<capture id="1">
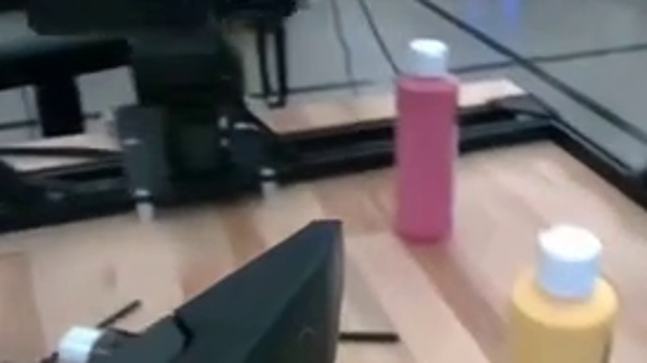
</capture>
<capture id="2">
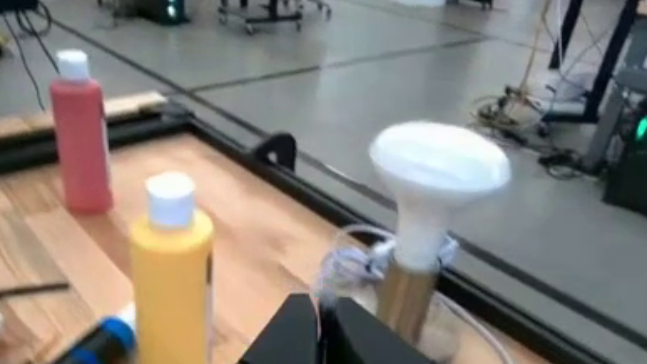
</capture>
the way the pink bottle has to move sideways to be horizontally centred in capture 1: left.
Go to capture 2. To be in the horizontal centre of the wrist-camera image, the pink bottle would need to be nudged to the right.
